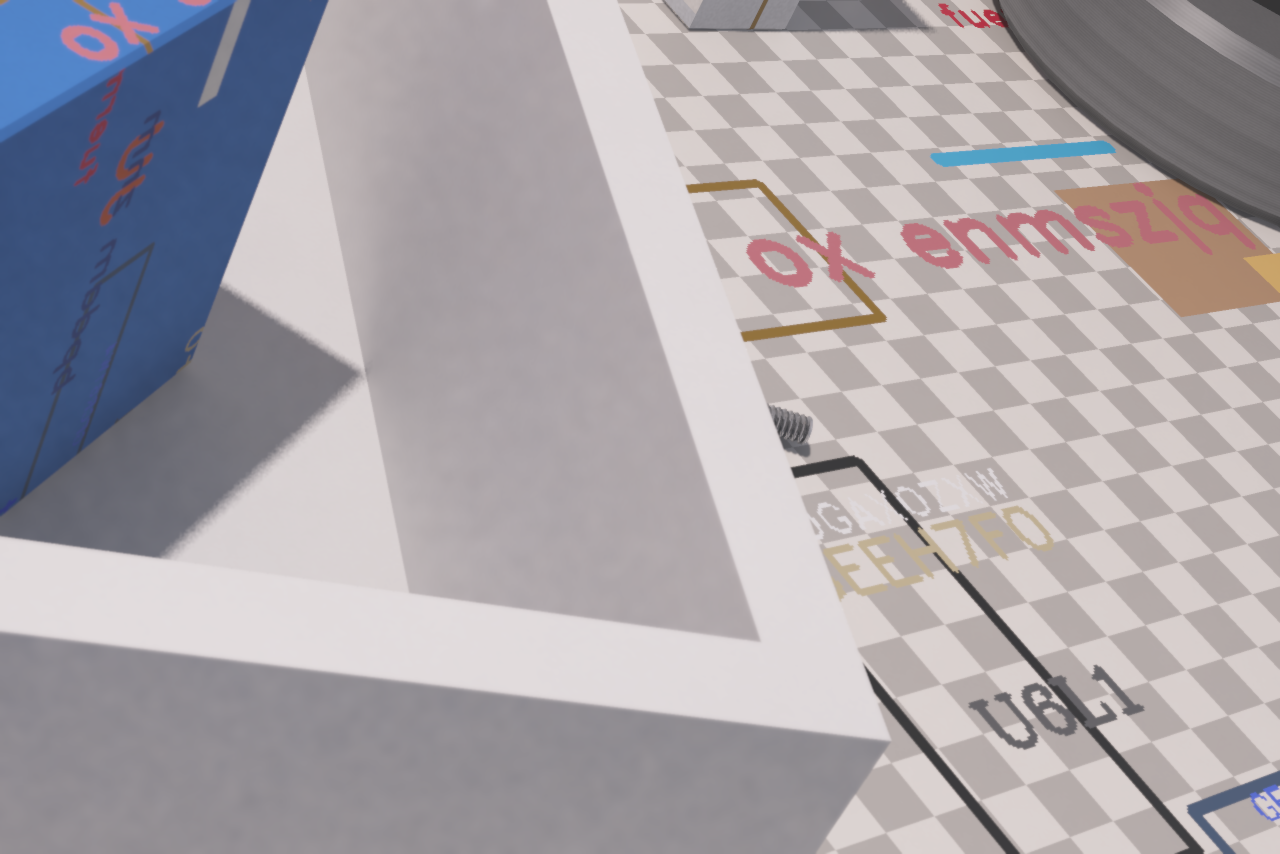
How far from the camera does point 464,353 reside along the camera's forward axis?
33.6cm

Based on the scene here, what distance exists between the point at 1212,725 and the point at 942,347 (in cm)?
9.1

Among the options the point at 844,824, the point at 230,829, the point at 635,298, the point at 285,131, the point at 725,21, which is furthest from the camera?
the point at 725,21

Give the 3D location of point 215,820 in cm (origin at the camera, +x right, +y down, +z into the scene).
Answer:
(-3.9, 3.6, 22.9)

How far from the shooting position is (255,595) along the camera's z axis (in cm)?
22.2

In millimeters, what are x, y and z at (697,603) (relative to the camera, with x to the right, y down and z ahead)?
(6, 18, 260)

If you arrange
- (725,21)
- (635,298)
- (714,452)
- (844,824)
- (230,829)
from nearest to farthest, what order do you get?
(230,829)
(714,452)
(635,298)
(844,824)
(725,21)

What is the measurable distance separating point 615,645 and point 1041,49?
0.349 m

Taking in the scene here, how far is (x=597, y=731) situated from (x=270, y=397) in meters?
0.142

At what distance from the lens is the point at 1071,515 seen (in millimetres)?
428

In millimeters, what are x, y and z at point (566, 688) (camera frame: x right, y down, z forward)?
(-7, 24, 229)

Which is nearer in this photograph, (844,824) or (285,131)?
(844,824)

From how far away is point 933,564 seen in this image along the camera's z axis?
40.1 centimetres

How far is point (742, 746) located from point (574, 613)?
54mm

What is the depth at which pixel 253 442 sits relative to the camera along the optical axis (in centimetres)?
35.2

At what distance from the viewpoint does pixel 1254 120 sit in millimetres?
532

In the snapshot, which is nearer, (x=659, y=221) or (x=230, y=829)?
(x=230, y=829)

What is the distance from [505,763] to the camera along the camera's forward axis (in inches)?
9.13

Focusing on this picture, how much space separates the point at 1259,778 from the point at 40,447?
0.197 meters

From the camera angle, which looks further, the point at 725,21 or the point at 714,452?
the point at 725,21

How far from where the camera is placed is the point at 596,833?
0.794ft

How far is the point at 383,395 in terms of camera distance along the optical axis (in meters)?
0.364

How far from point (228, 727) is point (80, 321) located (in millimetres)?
99
